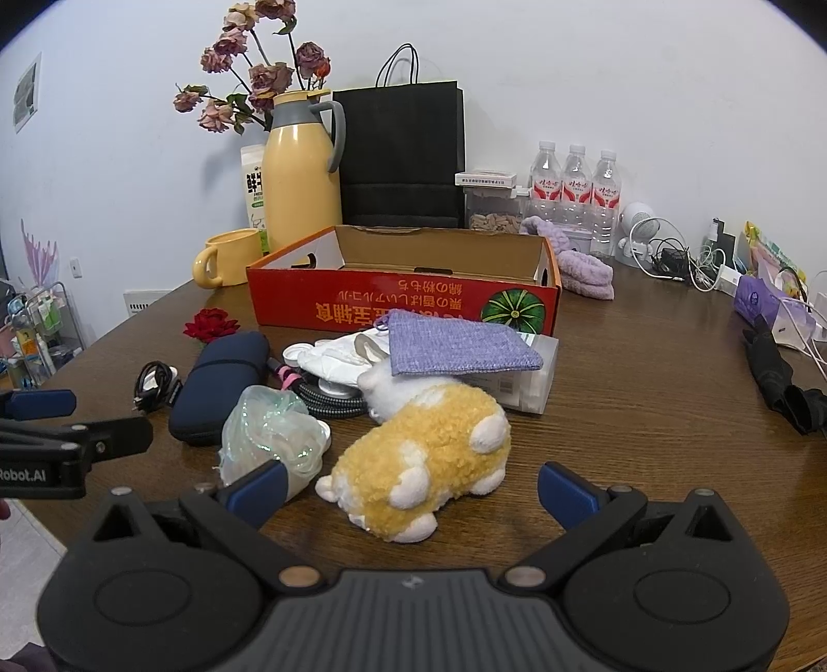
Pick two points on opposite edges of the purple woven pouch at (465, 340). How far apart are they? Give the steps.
Actual size ≈ 9.9 cm
Edges: (389, 342), (524, 340)
Size in pixels = √((524 - 389)² + (342 - 340)²) = 135 px
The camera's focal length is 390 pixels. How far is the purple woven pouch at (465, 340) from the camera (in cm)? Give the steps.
Depth = focal length × actual size / size in pixels = 390 × 9.9 / 135 = 28.6 cm
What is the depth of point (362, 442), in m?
0.201
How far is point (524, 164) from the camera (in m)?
0.693
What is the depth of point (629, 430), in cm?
26.7
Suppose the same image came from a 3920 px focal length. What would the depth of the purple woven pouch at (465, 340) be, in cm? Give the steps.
Depth = focal length × actual size / size in pixels = 3920 × 9.9 / 135 = 287.5 cm
